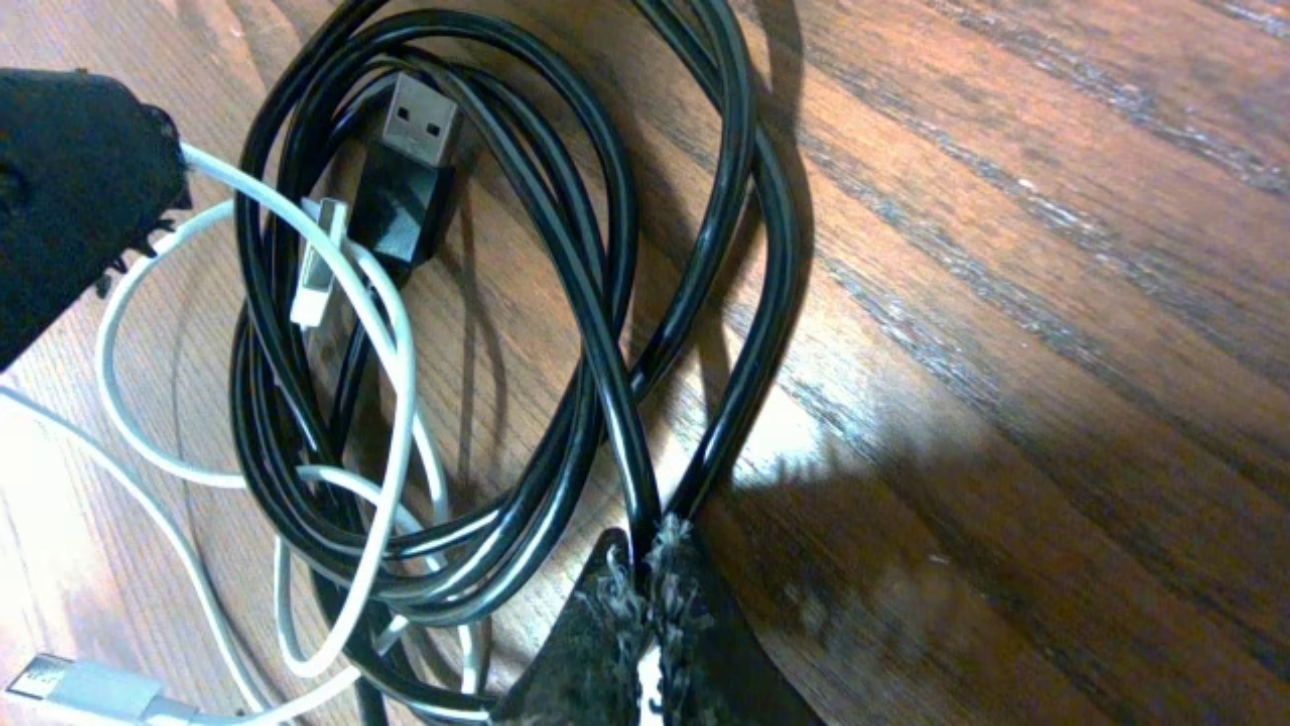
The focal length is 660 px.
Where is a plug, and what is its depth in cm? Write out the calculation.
Pixel: (406, 182)
Edges: (364, 167), (450, 188)
Size in pixels = √((450 - 364)² + (188 - 167)²) = 89 px
Real size ≈ 1.6 cm
Distance = focal length × real size / size in pixels = 660 × 1.6 / 89 = 11.9 cm
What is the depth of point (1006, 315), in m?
0.07
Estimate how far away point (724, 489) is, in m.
0.09
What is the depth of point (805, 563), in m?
0.09
